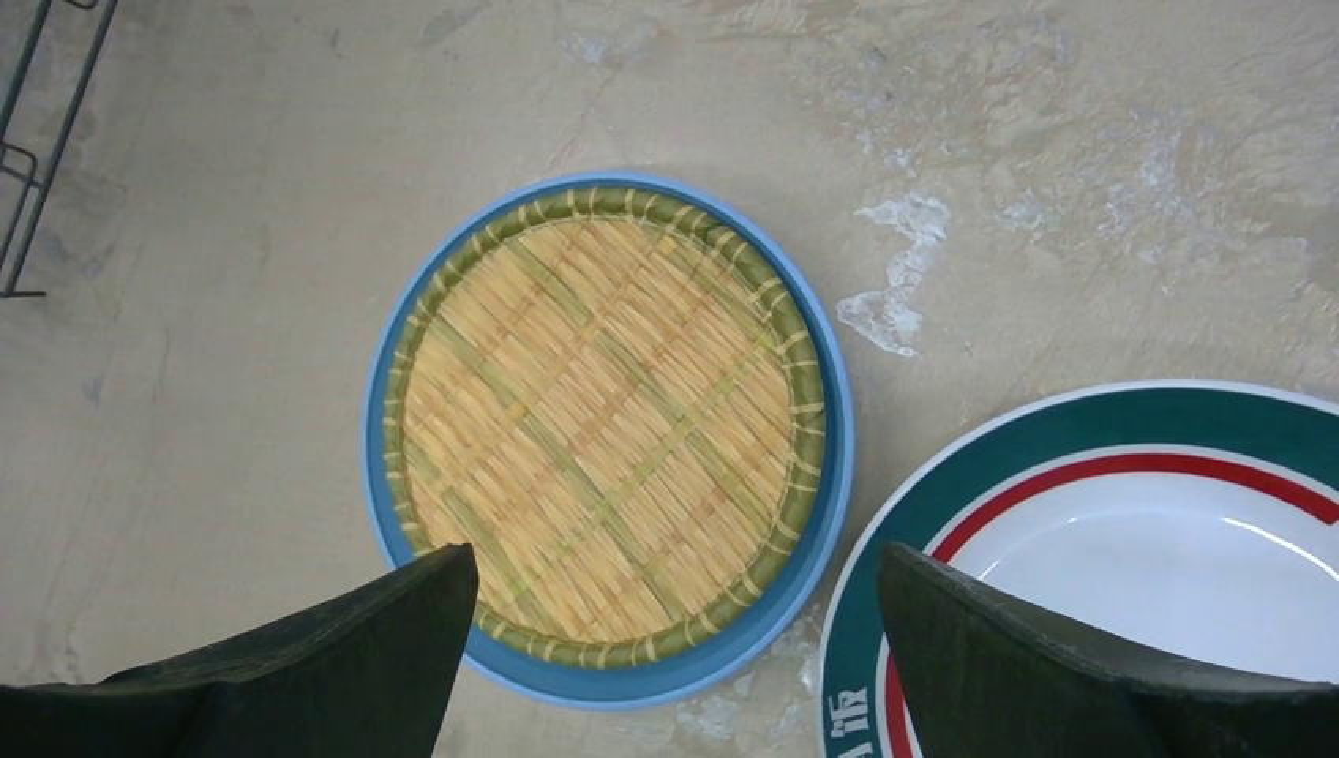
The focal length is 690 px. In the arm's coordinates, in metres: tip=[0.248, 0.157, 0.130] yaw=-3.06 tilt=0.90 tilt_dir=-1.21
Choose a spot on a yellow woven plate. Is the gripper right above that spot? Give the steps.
Yellow woven plate: pixel (607, 422)
Where the gripper would land: (763, 521)
Offset right in the picture ≈ -0.062 m
Offset up in the picture ≈ 0.036 m
Picture right, in the arm's axes = (cos(yaw), sin(yaw)) = (cos(-3.06), sin(-3.06)) = (-0.997, -0.082)
Picture up, in the arm's axes = (-sin(yaw), cos(yaw)) = (0.082, -0.997)
Move = offset right × picture right + offset up × picture up = -0.062 × (-0.997, -0.082) + 0.036 × (0.082, -0.997) = (0.065, -0.031) m
Goal = tip + move = (0.248, 0.157) + (0.065, -0.031) = (0.313, 0.126) m
Length of the move = √(0.065² + (-0.031)²) = 0.072 m
Lined up (within 0.02 m)? 0.072 ≥ 0.02, so no
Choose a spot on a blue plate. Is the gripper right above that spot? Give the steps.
Blue plate: pixel (667, 679)
Where the gripper would land: (763, 521)
Offset right in the picture ≈ -0.035 m
Offset up in the picture ≈ -0.055 m
Picture right, in the arm's axes = (cos(yaw), sin(yaw)) = (cos(-3.06), sin(-3.06)) = (-0.997, -0.082)
Picture up, in the arm's axes = (-sin(yaw), cos(yaw)) = (0.082, -0.997)
Move = offset right × picture right + offset up × picture up = -0.035 × (-0.997, -0.082) + (-0.055) × (0.082, -0.997) = (0.030, 0.058) m
Goal = tip + move = (0.248, 0.157) + (0.030, 0.058) = (0.278, 0.215) m
Length of the move = √(0.030² + 0.058²) = 0.065 m
Lined up (within 0.02 m)? 0.065 ≥ 0.02, so no
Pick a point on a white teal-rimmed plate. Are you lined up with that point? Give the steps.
White teal-rimmed plate: pixel (1131, 504)
Where the gripper would land: (763, 521)
Offset right in the picture ≈ 0.114 m
Offset up in the picture ≈ 0.006 m
Picture right, in the arm's axes = (cos(yaw), sin(yaw)) = (cos(-3.06), sin(-3.06)) = (-0.997, -0.082)
Picture up, in the arm's axes = (-sin(yaw), cos(yaw)) = (0.082, -0.997)
Move = offset right × picture right + offset up × picture up = 0.114 × (-0.997, -0.082) + 0.006 × (0.082, -0.997) = (-0.113, -0.015) m
Goal = tip + move = (0.248, 0.157) + (-0.113, -0.015) = (0.135, 0.142) m
Length of the move = √((-0.113)² + (-0.015)²) = 0.114 m
Lined up (within 0.02 m)? 0.114 ≥ 0.02, so no
